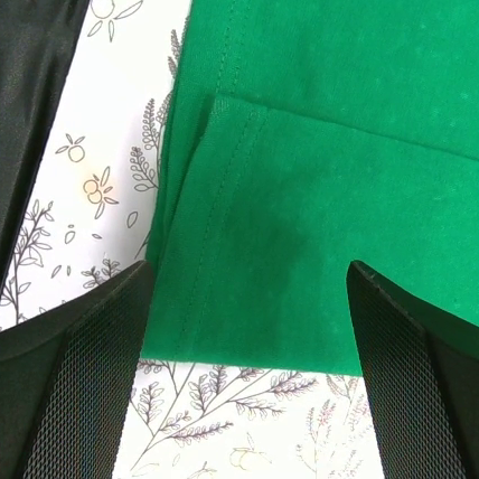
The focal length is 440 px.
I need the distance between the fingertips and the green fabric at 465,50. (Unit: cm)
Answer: 12.2 cm
